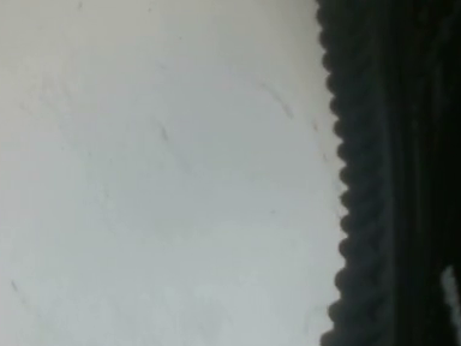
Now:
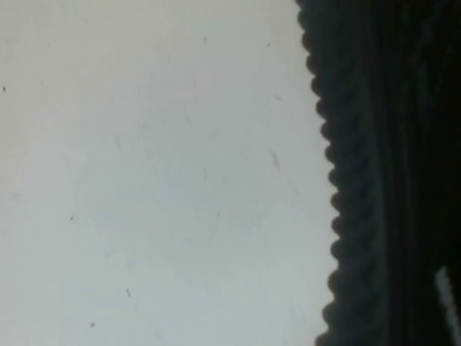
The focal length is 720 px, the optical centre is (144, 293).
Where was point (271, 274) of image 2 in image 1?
[163, 256]
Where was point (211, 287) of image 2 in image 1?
[101, 274]
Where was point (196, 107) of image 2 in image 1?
[73, 82]
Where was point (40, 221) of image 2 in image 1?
out of view
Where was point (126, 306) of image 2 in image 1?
[10, 301]
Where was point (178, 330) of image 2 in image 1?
[67, 322]
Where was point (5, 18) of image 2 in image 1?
out of view
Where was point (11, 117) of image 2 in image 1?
out of view
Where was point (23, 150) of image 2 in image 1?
out of view
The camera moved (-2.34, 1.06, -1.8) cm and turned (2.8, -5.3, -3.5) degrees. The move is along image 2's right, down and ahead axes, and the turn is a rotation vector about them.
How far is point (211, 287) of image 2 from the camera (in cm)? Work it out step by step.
In image 1: (101, 274)
Lens distortion: small
Without the rotation = (101, 274) rotated by (-2.8, 5.3, 3.5) degrees = (168, 309)
Disparity in x = 168 - 211 = -43 px
Pixels from centre = 168 - 144 = 24 px
Depth = (focal length * move right - pixels from centre * move ahead) / disparity = (720 * (-2.34) - 24 * (-1.8)) / (-43) = (-1684.8 - (-43.2)) / (-43) = -1641.6 / (-43) = 38.2 cm
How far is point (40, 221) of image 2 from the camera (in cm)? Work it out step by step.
In image 1: out of view, so can't triangulate
Depth by eye ~ 36.5 cm
